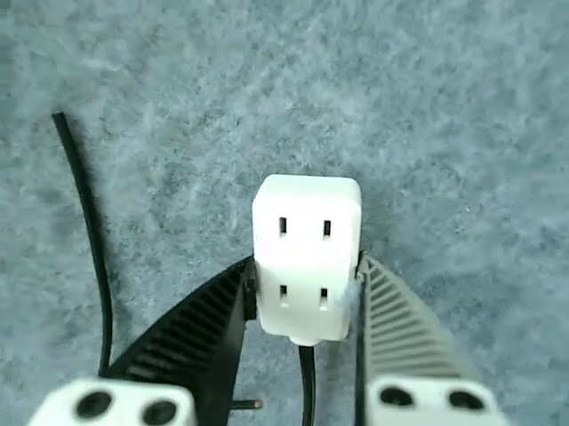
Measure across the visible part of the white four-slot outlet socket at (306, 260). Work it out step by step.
Real size ≈ 3.0 cm
Edges: (254, 258), (356, 263)
Apparent size = sqrt((356 - 254)^2 + (263 - 258)^2) = 102 px
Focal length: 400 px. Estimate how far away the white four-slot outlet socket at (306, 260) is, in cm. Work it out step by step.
Distance = focal length * real size / apparent size = 400 * 3.0 / 102 = 11.8 cm
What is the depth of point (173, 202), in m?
0.134
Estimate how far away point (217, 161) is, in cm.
12.9
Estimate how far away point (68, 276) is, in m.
0.147
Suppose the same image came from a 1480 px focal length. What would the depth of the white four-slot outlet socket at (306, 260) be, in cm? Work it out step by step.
Distance = focal length * real size / apparent size = 1480 * 3.0 / 102 = 43.5 cm
